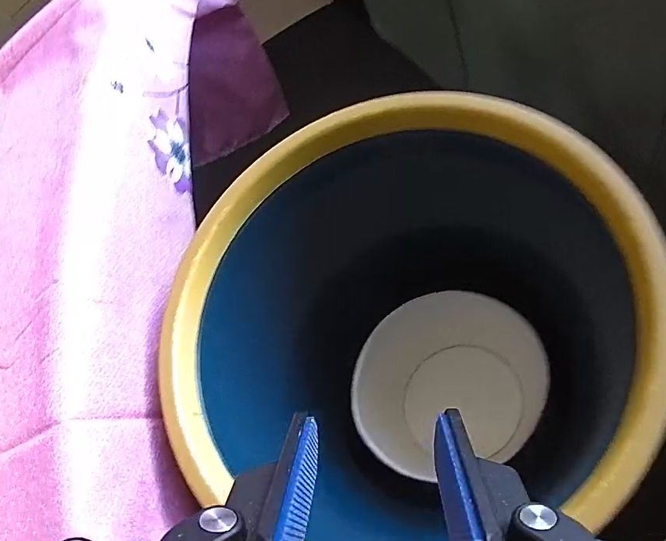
distance to the spot at pixel (611, 31) minus distance to the spot at pixel (604, 416) (centimeters) = 18.7
point-to-point distance the spot at pixel (264, 293)–the yellow-rimmed blue bin @ (656, 298) (centimeters) = 20.3
range the spot at pixel (611, 31) to the spot at pixel (416, 172) (centimeters) = 30.8
closer one (the spot at pixel (416, 172), the yellow-rimmed blue bin @ (656, 298)) = yellow-rimmed blue bin @ (656, 298)
camera range to the spot at pixel (324, 511) (centimeters) = 22.3
spatial distance the spot at pixel (383, 281) to the spot at pixel (156, 486) (centimeters) = 18.2
the spot at pixel (156, 486) distance from viewpoint (centimeters) = 20.4
measured distance the spot at pixel (324, 511) to the spot at pixel (604, 416) (centimeters) = 14.5
